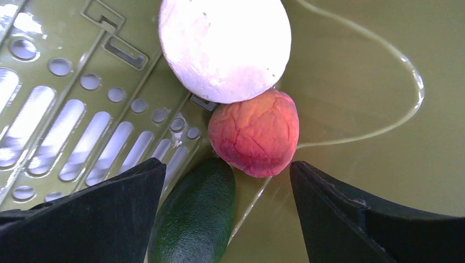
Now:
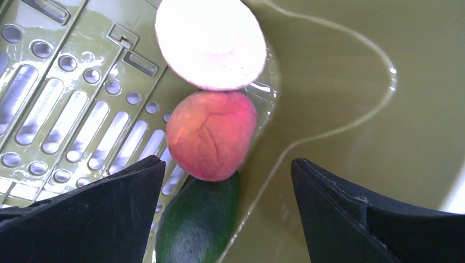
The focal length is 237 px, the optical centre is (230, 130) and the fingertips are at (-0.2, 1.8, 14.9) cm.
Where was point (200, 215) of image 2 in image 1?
[200, 228]
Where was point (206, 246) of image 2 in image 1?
[207, 259]
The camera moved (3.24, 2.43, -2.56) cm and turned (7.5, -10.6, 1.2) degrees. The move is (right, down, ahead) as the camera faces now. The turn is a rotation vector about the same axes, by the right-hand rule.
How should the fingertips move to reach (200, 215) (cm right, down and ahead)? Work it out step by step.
In image 1: (200, 228)
Lens distortion: small
Without the rotation = (200, 228) rotated by (-7.5, 10.6, -1.2) degrees = (246, 266)
Shift in y = 266 - 215 = 51 px
Pixels from centre = 266 - 130 = 136 px
Depth = (focal length * move down - pixels from centre * move ahead) / shift = (237 * 2.43 - 136 * (-2.56)) / 51 = (575.91 - (-348.16)) / 51 = 924.07 / 51 = 18.1 cm
Right of the camera = (x - centre x) * depth / focal length = (200 - 230) * 18.1 / 237 = -2.3 cm
Down from the camera = (y - centre y) * depth / focal length = (215 - 130) * 18.1 / 237 = 6.5 cm
Offset = (right, down, depth) - fingertips = (-2.3, 6.5, 18.1) - (-0.2, 1.8, 14.9) = (-2.1, 4.7, 3.2) cm
Between the fingers? no
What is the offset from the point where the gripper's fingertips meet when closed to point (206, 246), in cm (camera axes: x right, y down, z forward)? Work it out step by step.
In image 1: (207, 259)
Lens distortion: small
Without the rotation = (207, 259) rotated by (-7.5, 10.6, -1.2) degrees = (254, 303)
Shift in y = 303 - 246 = 57 px
Pixels from centre = 303 - 130 = 173 px
Depth = (focal length * move down - pixels from centre * move ahead) / shift = (237 * 2.43 - 173 * (-2.56)) / 57 = (575.91 - (-442.88)) / 57 = 1018.79 / 57 = 17.9 cm
Right of the camera = (x - centre x) * depth / focal length = (206 - 230) * 17.9 / 237 = -1.8 cm
Down from the camera = (y - centre y) * depth / focal length = (246 - 130) * 17.9 / 237 = 8.8 cm
Offset = (right, down, depth) - fingertips = (-1.8, 8.8, 17.9) - (-0.2, 1.8, 14.9) = (-1.6, 7.0, 3.0) cm
Between the fingers? no
